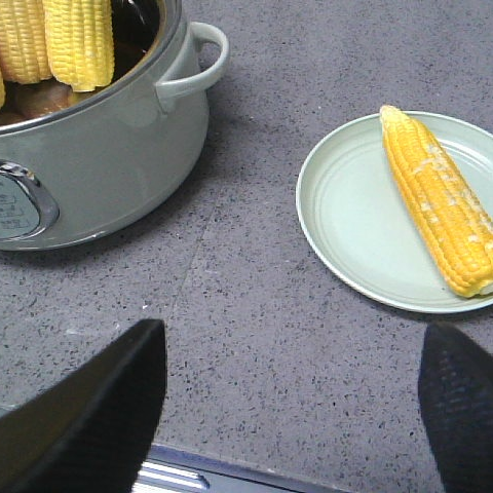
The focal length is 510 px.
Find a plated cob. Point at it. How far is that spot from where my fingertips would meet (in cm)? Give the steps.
Where the fingertips would meet: pixel (300, 358), depth ≈ 12.0 cm
Plated cob: pixel (445, 202), depth ≈ 36.4 cm
Forward = object depth − fingertip depth = 36.4 − 12.0 = 24.4 cm
Right of the fingertips ≈ 10.3 cm
Down from the fingertips ≈ -5.1 cm
Distance = √(forward² + right² + down²) = √(24.4² + 10.3² + (-5.1)²) = 27.0 cm
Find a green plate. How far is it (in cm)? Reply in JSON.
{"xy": [345, 221], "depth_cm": 40.7}
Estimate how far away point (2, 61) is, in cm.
39.5
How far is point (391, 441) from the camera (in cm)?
32.1
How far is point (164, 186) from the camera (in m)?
0.39
